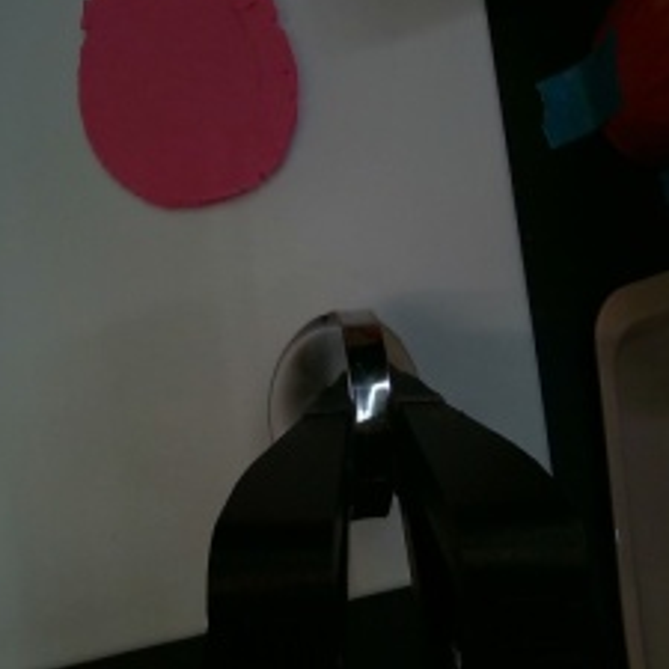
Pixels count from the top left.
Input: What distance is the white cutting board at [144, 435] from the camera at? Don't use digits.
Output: nineteen centimetres
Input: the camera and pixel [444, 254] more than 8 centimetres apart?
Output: yep
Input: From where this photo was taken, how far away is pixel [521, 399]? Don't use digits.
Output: twenty centimetres
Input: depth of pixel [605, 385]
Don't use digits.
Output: twenty-one centimetres
